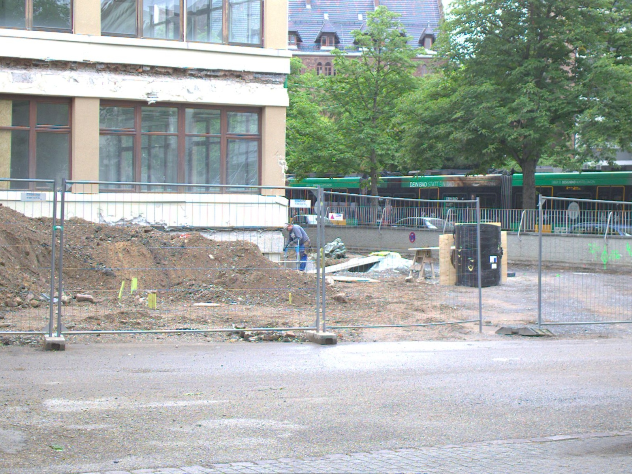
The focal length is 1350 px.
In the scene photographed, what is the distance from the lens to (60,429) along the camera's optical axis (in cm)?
985

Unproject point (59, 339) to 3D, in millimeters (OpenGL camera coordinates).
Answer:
(-3018, -1205, -15912)

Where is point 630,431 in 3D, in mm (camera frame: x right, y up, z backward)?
(2404, -1478, -10386)

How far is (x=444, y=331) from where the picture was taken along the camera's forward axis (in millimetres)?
19487

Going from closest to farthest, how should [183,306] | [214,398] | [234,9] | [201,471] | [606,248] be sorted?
1. [201,471]
2. [214,398]
3. [183,306]
4. [234,9]
5. [606,248]

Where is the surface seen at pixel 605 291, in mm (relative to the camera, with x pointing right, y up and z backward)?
(6516, -1218, -30614)

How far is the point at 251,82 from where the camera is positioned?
127 feet

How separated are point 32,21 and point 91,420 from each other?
3296 cm

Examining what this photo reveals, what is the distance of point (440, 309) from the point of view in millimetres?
23659

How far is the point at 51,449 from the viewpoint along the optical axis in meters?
9.06

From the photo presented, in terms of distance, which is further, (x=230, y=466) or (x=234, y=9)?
(x=234, y=9)

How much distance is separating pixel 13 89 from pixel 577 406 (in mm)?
25966

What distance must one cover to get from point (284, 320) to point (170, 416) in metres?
9.54

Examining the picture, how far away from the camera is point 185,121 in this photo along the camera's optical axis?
44.6m

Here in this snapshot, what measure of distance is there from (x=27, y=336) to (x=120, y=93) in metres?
20.8

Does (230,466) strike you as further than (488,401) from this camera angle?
No

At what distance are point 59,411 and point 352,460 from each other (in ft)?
9.97

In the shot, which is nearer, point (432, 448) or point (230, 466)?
point (230, 466)

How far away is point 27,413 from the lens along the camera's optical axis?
1078 centimetres

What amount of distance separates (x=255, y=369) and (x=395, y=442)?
191 inches

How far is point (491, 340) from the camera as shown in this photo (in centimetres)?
1849

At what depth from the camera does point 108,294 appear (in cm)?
2495

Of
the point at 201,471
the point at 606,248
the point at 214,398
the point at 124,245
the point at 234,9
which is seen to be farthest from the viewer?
the point at 606,248
